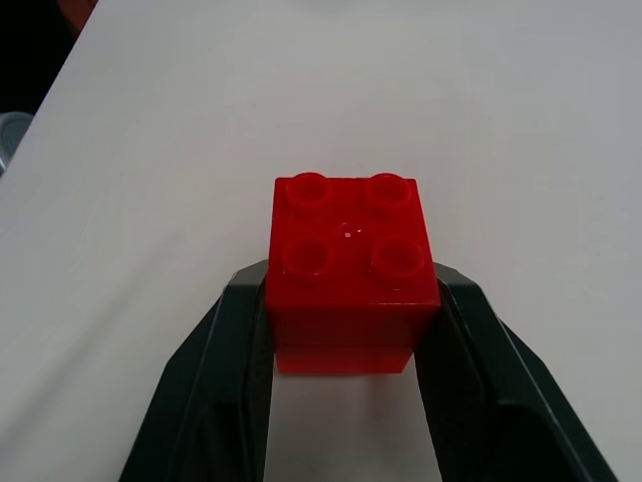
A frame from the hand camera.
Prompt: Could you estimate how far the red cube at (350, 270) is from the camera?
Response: 7.3 centimetres.

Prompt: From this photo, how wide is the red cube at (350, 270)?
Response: I'd estimate 3.1 centimetres.

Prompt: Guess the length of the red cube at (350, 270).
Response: 4.4 centimetres or so.

